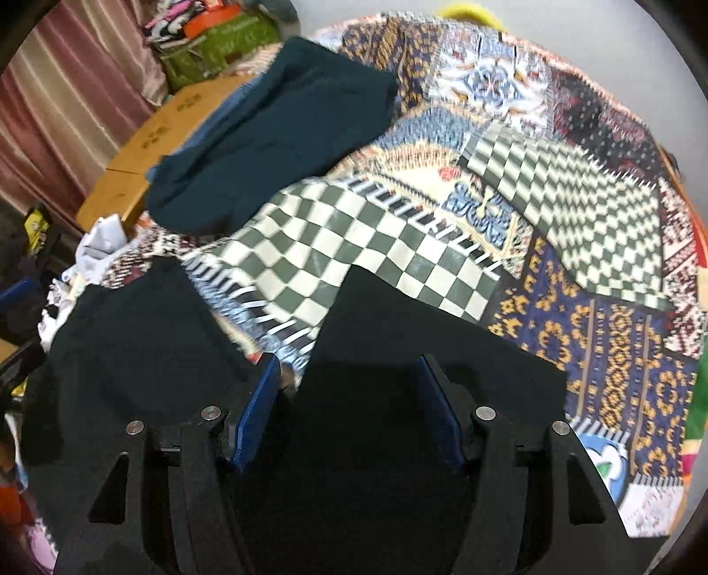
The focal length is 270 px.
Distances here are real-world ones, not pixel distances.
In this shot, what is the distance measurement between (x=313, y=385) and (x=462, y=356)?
7.7 cm

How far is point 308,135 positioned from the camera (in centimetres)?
27.0

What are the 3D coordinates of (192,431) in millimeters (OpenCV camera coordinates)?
(-43, 39, 61)

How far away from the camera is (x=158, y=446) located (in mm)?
56

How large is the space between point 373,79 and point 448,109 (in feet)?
0.366

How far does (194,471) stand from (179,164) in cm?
36.2

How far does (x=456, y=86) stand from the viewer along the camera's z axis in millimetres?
298

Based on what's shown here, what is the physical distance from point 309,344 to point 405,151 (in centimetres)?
15.4

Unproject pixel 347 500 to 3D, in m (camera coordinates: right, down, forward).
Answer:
(0.001, 0.087, 0.091)

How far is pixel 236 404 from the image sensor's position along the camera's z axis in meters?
0.078

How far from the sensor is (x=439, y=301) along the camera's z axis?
6.26 inches

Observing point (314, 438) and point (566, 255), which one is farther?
point (566, 255)

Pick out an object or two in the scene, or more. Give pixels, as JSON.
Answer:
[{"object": "patchwork-patterned bedspread", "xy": [589, 248]}]

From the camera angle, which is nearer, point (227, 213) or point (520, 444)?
point (520, 444)

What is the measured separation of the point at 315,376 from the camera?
0.121 meters

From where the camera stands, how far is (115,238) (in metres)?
0.351

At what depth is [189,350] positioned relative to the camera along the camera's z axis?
0.124 metres

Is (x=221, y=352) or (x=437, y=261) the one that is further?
(x=437, y=261)
